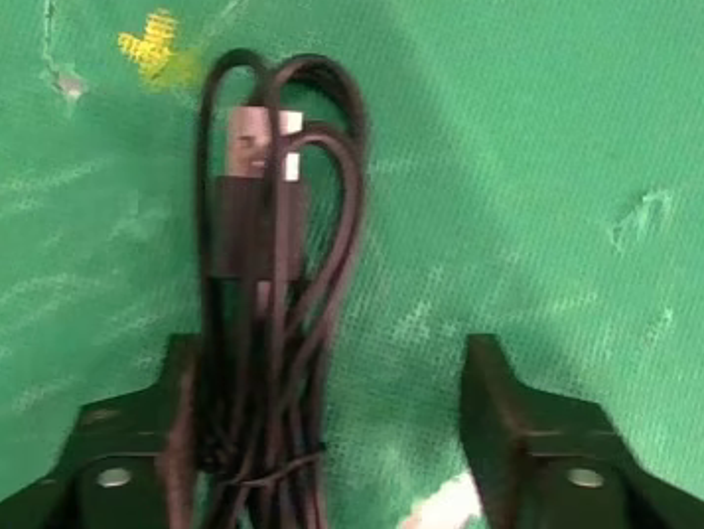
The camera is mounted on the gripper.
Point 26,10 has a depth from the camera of 16.8 cm.
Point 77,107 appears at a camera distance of 16.8 cm.
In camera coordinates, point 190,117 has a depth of 17.0 cm.
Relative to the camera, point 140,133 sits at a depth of 16.9 cm.
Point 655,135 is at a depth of 18.1 cm.
